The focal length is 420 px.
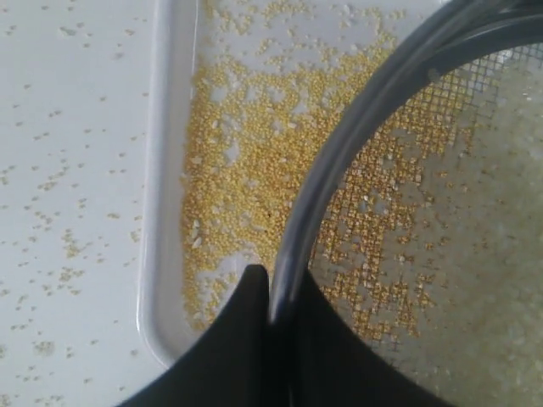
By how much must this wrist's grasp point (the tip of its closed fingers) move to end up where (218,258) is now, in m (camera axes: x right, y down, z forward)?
(-0.025, 0.002, 0.072)

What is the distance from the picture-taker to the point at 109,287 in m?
0.187

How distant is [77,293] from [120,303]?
0.019m

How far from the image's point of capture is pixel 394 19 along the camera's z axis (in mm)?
200

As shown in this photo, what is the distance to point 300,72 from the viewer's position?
194 millimetres

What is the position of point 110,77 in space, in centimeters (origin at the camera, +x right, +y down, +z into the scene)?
(-7.1, -4.8, 18.7)

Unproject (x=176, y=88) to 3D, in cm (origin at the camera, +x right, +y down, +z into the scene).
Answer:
(-4.2, -4.3, 18.7)

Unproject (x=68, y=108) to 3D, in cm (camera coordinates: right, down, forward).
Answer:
(-8.8, -3.4, 18.5)

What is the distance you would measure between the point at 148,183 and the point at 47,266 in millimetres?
56

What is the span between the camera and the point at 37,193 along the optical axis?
0.183 m

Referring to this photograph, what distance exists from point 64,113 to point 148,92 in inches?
1.45

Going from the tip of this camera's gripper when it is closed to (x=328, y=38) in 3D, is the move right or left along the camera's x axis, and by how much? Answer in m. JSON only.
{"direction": "right", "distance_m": 0.026}

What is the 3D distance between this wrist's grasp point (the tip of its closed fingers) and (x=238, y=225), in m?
0.075

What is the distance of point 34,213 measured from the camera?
183mm

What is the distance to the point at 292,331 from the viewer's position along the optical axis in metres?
0.088

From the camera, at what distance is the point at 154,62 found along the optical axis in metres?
0.186

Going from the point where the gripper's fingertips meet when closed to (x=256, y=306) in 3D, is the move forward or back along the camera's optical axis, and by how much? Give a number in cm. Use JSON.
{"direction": "back", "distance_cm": 2.8}

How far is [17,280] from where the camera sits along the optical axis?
0.181m

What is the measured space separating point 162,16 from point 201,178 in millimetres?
74

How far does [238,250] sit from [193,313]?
3.5 cm

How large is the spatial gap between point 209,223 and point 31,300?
82 mm

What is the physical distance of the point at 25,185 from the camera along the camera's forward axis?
0.182m
